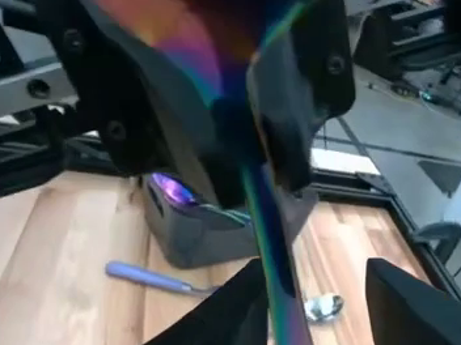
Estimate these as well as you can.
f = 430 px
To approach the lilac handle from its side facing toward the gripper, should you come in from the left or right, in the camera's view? right
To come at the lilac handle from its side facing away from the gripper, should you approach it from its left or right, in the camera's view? left
